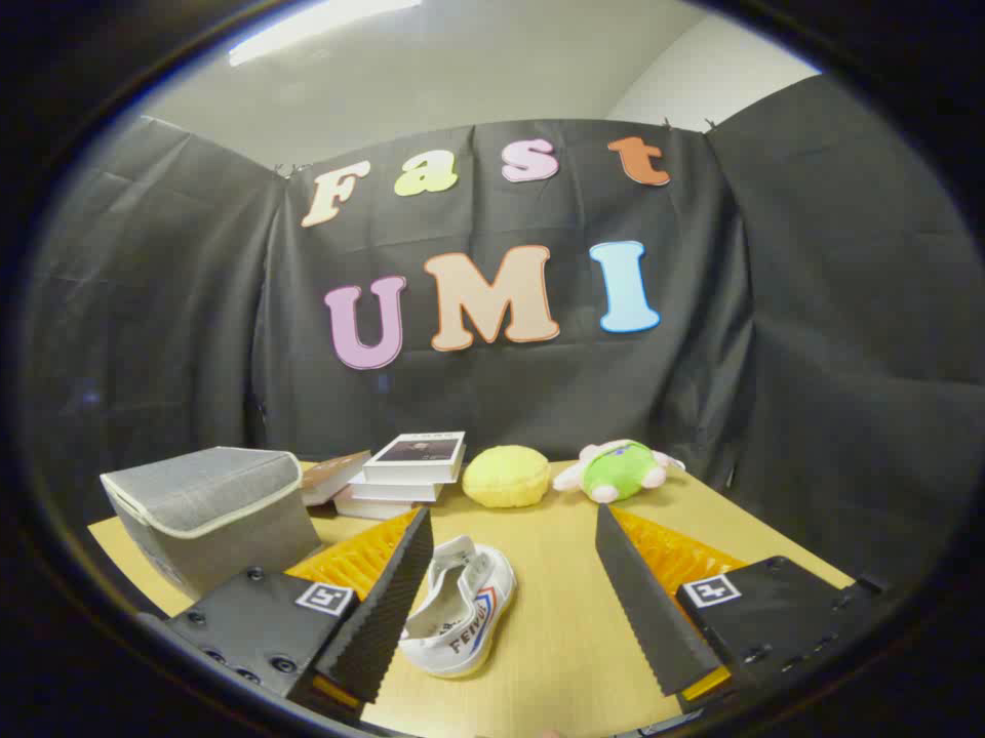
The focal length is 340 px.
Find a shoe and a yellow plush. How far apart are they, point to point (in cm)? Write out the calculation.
Shoe: at (466, 623), depth ≈ 21.4 cm
Yellow plush: at (507, 475), depth ≈ 57.6 cm
Difference in the image plane ≈ 5.5 cm
Depth difference = 57.6 - 21.4 = 36.2 cm
Distance = √(difference in the image plane² + depth difference²) = √(5.5² + 36.2²) = 36.6 cm
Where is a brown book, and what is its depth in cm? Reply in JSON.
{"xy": [329, 473], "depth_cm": 62.6}
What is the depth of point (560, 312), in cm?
100.6
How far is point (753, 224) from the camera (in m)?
0.736
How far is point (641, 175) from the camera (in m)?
0.920
